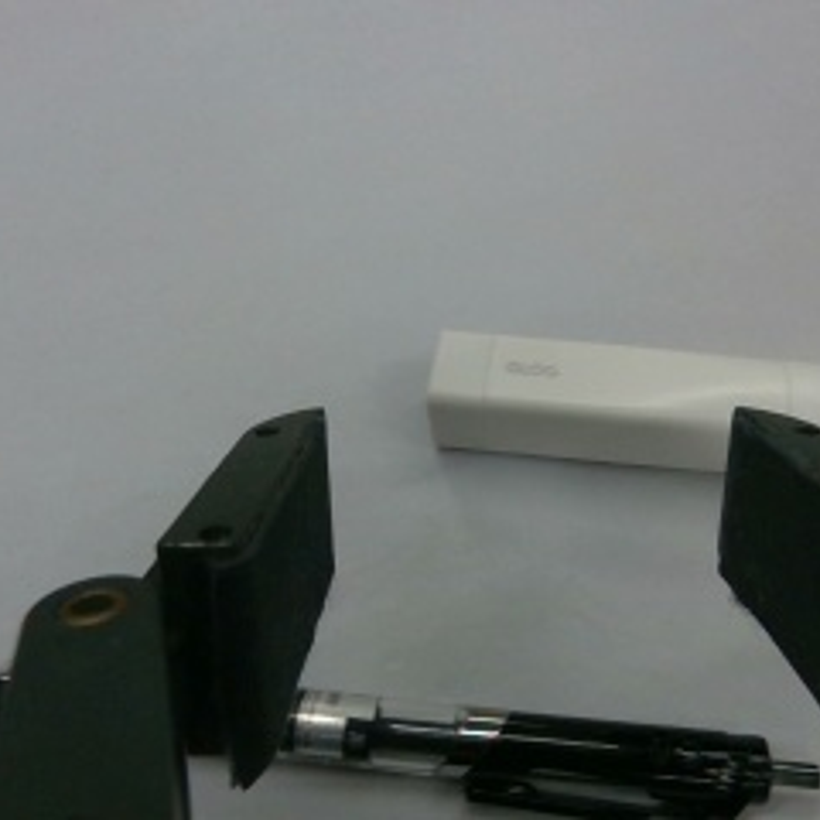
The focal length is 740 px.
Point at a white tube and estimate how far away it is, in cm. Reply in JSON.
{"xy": [534, 398], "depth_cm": 15.0}
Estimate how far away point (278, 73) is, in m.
0.248
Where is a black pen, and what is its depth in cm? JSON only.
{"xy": [572, 767], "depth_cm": 12.2}
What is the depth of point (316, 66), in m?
0.250
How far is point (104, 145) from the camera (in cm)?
22.8
